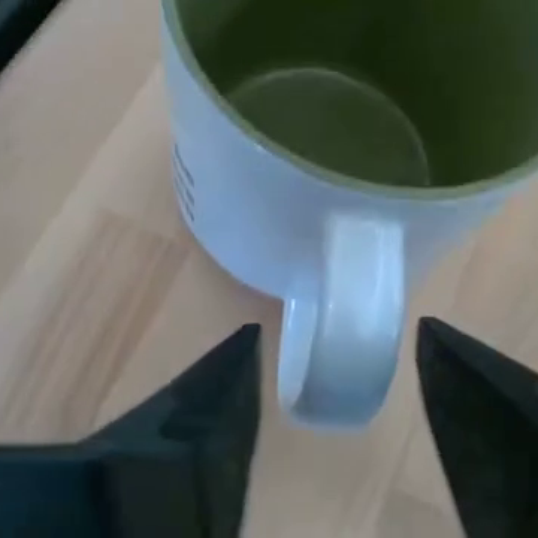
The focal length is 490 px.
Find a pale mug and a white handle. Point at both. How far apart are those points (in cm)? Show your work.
Pale mug: pixel (371, 112), depth ≈ 17.8 cm
White handle: pixel (344, 304), depth ≈ 8.8 cm
Offset across the image ≈ 6.7 cm
Depth offset = 17.8 − 8.8 = 9.0 cm
Straight-line distance = √(offset across the image² + depth offset²) = √(6.7² + 9.0²) = 11.2 cm
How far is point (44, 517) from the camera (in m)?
0.037
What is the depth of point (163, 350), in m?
0.156
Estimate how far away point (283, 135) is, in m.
0.172
